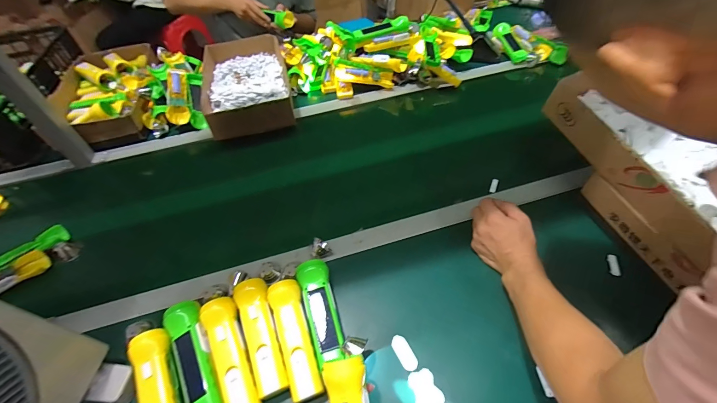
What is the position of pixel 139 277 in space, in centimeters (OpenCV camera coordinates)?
(-51.7, 17.9, 75.5)

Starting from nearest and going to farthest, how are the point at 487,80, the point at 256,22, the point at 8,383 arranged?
the point at 8,383 < the point at 487,80 < the point at 256,22

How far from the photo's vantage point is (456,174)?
92.0cm

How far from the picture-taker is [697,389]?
176mm

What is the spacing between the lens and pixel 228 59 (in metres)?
1.07

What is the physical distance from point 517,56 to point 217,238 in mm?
1009

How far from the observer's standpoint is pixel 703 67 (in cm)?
20.0

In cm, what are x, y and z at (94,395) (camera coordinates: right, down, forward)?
(-35.0, 25.8, 42.4)

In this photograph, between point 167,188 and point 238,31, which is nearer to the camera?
point 167,188

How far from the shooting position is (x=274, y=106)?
0.80 m

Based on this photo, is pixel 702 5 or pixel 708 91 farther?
pixel 708 91

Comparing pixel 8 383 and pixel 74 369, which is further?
pixel 74 369

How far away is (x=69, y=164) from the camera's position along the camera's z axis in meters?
0.73

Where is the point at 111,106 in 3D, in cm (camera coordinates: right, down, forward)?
(-65.9, -25.4, 85.2)

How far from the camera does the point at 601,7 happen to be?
21.2 cm

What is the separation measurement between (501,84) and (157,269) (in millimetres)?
1095

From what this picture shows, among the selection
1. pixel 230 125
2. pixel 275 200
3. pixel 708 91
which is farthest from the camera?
pixel 275 200

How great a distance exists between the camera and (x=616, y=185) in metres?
0.52

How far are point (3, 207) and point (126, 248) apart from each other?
298mm

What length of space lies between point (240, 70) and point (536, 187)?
923 millimetres

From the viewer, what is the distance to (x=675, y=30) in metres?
0.19

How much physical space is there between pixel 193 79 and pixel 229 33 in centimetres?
56.6

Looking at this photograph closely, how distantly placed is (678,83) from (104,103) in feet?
3.52
